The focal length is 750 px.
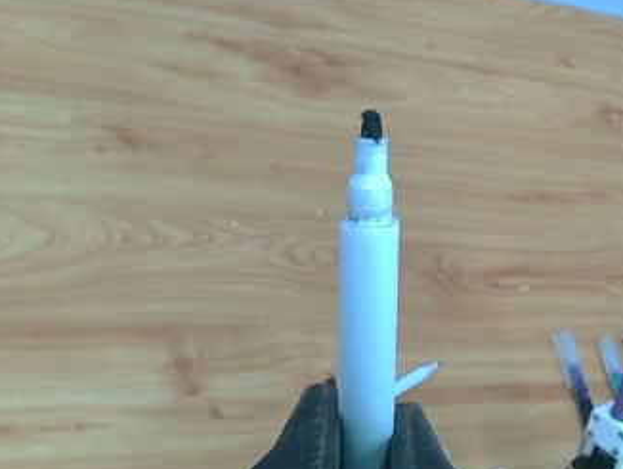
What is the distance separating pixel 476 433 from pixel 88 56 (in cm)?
38.7

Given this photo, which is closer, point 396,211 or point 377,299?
point 377,299

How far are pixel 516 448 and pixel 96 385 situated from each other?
0.884ft

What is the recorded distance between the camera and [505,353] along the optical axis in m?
0.519

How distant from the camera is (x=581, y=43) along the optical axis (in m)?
0.767

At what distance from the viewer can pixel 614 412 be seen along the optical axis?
341 millimetres

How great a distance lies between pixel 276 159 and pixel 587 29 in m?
0.414

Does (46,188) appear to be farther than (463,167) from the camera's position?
No

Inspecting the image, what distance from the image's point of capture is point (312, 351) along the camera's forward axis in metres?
0.481

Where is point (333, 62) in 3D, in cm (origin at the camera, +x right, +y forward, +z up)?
(2.0, 64.4, 14.2)

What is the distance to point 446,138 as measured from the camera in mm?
629

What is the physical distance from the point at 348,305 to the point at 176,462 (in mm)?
331

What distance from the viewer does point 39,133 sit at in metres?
0.523

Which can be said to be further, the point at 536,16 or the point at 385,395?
the point at 536,16

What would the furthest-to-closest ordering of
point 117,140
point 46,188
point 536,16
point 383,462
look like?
1. point 536,16
2. point 117,140
3. point 46,188
4. point 383,462

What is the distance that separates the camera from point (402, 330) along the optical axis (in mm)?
508

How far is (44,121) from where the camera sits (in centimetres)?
53.0

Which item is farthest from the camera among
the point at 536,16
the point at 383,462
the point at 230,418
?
the point at 536,16

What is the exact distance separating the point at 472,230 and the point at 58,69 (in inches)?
12.80

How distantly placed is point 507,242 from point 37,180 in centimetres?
34.2

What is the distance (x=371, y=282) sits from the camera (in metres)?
0.116

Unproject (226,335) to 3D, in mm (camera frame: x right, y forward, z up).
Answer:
(-53, 472, -64)

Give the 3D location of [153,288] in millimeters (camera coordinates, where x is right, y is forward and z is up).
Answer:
(-98, 478, -34)
